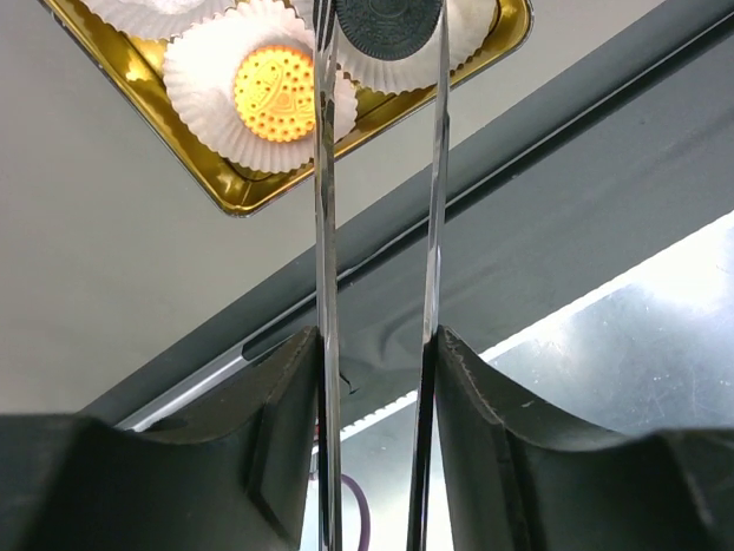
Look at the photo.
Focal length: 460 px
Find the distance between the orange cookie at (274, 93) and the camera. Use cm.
Approx. 23.9 centimetres

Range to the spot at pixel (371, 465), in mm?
Approx. 442 millimetres

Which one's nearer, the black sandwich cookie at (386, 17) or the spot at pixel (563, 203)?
The black sandwich cookie at (386, 17)

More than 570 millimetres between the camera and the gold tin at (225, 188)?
Nope

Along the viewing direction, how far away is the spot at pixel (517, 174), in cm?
Approx. 29.3 centimetres

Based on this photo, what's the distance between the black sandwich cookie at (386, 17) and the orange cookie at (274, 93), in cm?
Approx. 9.3 centimetres

